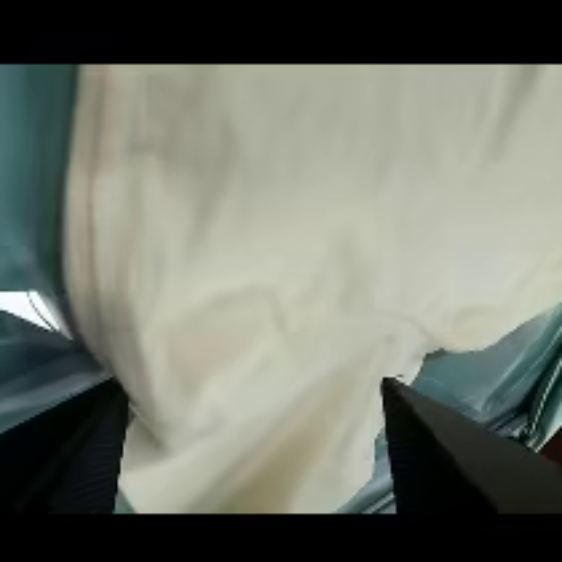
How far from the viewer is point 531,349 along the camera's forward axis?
0.538 meters

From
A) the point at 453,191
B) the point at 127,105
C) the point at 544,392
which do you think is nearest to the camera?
the point at 127,105

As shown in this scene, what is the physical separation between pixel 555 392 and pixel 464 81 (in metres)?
0.572

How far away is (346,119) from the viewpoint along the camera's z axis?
19.7cm

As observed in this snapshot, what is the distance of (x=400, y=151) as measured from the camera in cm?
22.9

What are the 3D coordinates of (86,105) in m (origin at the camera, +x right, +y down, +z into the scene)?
(-0.040, -0.036, 0.133)

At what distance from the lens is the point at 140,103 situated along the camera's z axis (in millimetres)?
141

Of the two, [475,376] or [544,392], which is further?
[544,392]

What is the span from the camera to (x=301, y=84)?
17.4 centimetres

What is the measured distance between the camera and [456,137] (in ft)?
0.832

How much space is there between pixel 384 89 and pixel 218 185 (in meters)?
0.067

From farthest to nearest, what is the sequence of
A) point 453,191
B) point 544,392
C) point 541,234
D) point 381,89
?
1. point 544,392
2. point 541,234
3. point 453,191
4. point 381,89

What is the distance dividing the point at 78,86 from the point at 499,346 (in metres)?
0.397

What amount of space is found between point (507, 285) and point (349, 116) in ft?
0.793

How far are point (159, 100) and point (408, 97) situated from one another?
0.101 m

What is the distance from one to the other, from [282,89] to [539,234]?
0.889 feet

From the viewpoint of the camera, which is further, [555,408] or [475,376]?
[555,408]

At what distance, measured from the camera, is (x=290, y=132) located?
0.181 meters

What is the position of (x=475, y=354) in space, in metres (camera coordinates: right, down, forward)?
(0.130, 0.049, 0.432)

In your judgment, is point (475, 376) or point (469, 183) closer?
point (469, 183)

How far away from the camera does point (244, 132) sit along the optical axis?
16.8 centimetres

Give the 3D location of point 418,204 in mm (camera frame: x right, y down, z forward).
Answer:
(55, -31, 262)

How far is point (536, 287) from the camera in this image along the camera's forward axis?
449 mm
